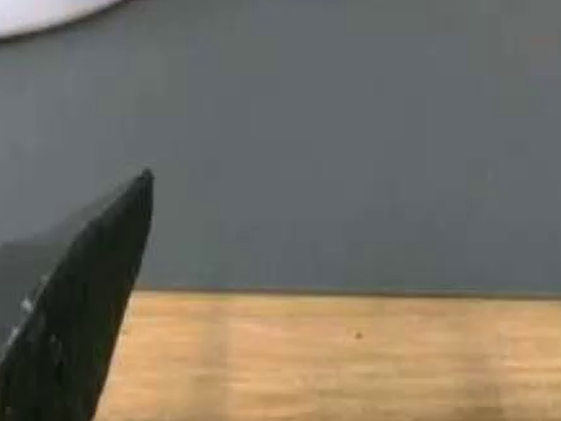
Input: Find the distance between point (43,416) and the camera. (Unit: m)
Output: 0.093 m
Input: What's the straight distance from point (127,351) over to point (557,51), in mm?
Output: 211 mm
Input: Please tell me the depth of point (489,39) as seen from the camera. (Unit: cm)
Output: 27.1 cm
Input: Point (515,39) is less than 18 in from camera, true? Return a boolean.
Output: true
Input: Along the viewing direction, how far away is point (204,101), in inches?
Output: 8.8 in
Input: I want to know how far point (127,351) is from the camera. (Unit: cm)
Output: 15.5 cm
